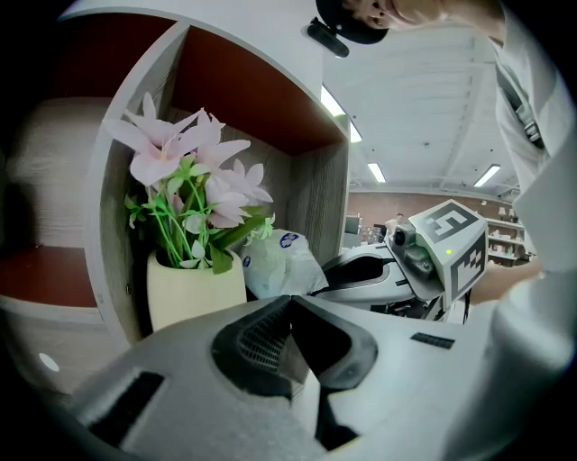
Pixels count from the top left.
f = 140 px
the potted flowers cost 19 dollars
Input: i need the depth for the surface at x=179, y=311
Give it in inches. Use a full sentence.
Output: The surface at x=179, y=311 lies at roughly 3.1 inches from the camera.
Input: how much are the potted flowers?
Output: 19 dollars
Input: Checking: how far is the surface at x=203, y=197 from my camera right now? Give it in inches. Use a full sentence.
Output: Measured from the camera, the surface at x=203, y=197 is 3.7 inches away.
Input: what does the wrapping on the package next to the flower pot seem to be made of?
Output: clear plastic
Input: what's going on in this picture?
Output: a gripper is in front of a shelf holding pink flowers in a cream pot and a plastic package, with a person in a dark cap and a bright room off to the side.
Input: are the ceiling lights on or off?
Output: on
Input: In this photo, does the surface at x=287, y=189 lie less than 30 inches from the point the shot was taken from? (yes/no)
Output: Yes
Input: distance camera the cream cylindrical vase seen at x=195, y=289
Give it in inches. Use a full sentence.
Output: The distance from the camera to the cream cylindrical vase seen at x=195, y=289 is 3.3 inches.
